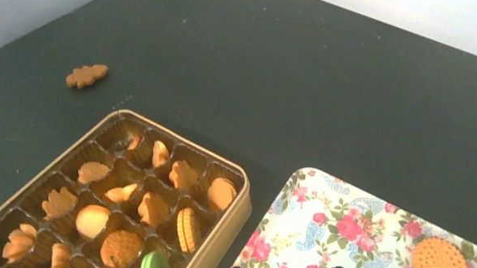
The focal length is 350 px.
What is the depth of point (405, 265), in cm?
32.8
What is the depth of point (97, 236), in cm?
30.3
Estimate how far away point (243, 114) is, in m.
0.463
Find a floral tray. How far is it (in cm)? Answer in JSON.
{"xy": [329, 227], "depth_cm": 35.4}
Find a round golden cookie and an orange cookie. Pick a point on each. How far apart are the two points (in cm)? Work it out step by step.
Round golden cookie: pixel (439, 265), depth ≈ 31.9 cm
Orange cookie: pixel (121, 248), depth ≈ 30.8 cm
Offset across the image ≈ 28.6 cm
Depth offset = 31.9 − 30.8 = 1.1 cm
Distance = √(offset across the image² + depth offset²) = √(28.6² + 1.1²) = 28.6 cm
